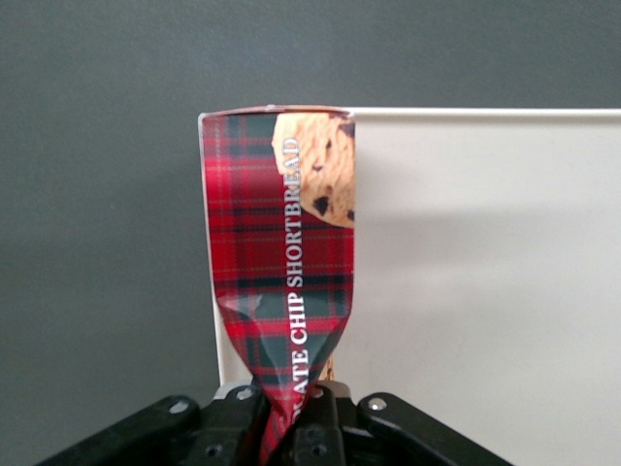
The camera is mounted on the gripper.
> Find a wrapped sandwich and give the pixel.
This image doesn't seem to have a wrapped sandwich in it.
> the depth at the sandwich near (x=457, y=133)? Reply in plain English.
I can't tell, because I don't see any sandwich.
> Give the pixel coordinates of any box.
(x=280, y=261)
